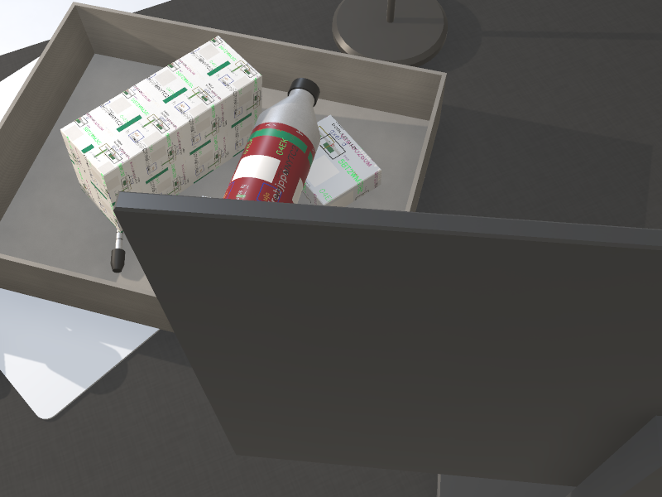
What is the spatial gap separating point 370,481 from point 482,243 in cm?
43.4

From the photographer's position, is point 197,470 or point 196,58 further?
point 196,58

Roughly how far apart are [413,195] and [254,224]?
44.2 centimetres

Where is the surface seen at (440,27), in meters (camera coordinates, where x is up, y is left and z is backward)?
(0.247, -0.123, -0.872)

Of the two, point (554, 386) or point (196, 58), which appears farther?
point (196, 58)

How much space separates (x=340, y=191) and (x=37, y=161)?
1.055 feet

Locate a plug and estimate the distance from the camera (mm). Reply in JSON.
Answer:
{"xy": [117, 254], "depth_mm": 740}

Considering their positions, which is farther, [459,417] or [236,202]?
[459,417]

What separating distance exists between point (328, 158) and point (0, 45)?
1.245 m

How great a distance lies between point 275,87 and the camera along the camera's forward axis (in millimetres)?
847

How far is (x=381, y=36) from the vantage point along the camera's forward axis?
2.847ft

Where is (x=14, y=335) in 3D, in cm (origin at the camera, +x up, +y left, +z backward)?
(-8.0, 29.2, -71.9)

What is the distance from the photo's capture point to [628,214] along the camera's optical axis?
768 mm

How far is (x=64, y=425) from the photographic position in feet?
2.225

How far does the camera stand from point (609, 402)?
381mm

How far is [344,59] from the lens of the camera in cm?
77.9

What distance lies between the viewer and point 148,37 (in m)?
0.834

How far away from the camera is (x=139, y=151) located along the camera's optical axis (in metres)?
0.681
